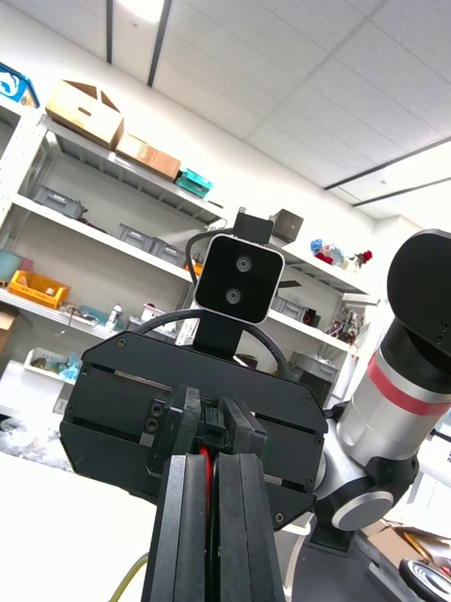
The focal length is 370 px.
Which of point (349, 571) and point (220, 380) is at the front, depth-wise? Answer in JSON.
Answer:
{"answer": "point (220, 380)"}
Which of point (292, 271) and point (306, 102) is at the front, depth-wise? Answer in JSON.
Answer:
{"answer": "point (306, 102)"}
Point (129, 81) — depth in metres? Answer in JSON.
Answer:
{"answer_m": 2.83}
